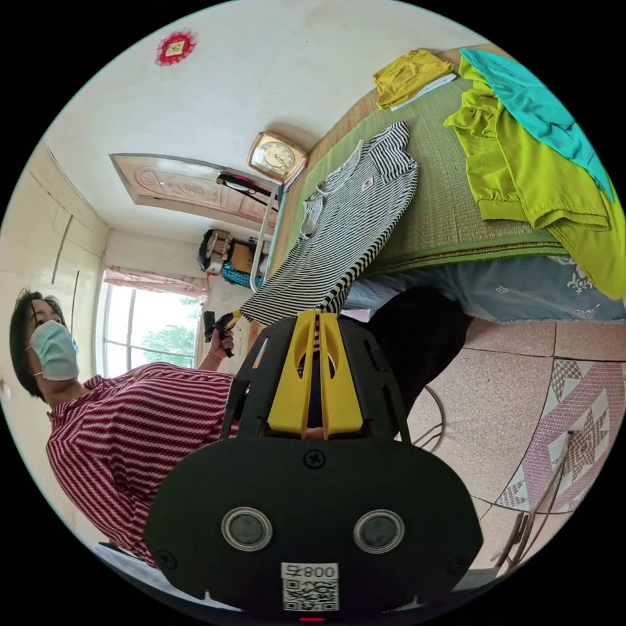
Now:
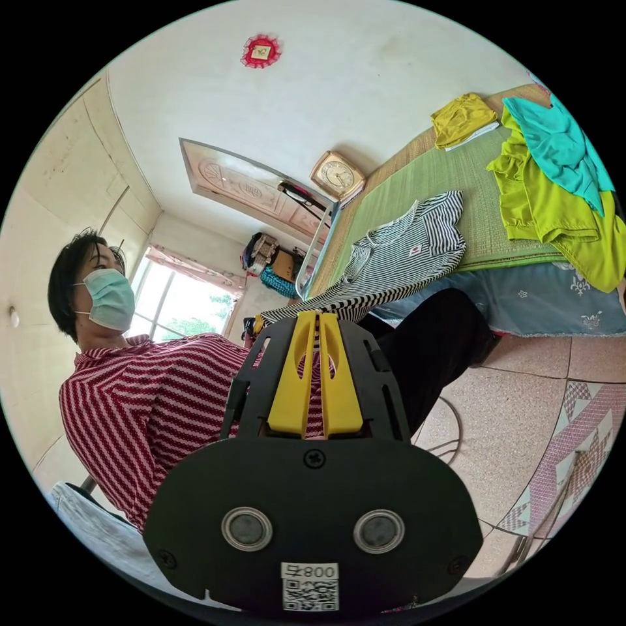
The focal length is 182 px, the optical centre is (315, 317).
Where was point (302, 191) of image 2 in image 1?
[244, 179]
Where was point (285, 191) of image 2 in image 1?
[225, 183]
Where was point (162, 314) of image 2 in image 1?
[134, 334]
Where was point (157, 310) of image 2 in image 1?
[128, 331]
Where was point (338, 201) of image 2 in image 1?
[282, 184]
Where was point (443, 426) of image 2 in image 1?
[424, 411]
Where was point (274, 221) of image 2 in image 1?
[223, 214]
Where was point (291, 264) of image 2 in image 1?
[250, 255]
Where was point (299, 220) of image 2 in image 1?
[248, 208]
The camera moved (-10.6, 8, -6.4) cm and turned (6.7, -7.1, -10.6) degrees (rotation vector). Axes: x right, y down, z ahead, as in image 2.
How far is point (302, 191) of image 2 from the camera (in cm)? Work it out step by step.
Match in image 1: (244, 179)
Lens distortion: too large to triangulate
Depth by eye ~ 133.5 cm
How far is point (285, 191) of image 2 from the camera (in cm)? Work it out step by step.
Match in image 1: (225, 183)
Lens distortion: too large to triangulate
Depth by eye ~ 133.7 cm
